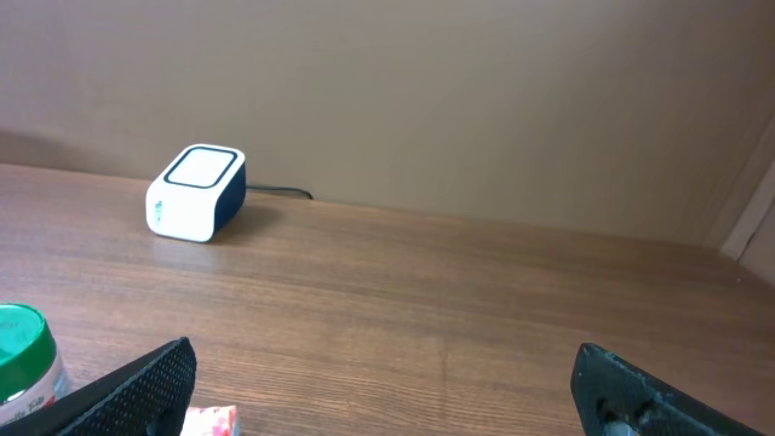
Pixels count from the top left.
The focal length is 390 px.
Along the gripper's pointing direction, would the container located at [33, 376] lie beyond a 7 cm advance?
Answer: yes
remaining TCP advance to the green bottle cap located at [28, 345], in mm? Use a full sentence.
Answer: Projected onto the approach axis, the distance from the fingertips to the green bottle cap located at [28, 345] comes to 91 mm.
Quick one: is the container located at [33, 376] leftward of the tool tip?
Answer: yes
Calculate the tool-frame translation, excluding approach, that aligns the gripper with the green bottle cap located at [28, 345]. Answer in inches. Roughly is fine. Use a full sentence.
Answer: Aligning the claw with the green bottle cap located at [28, 345] in gripper coordinates takes 8 in left and 3 in down.
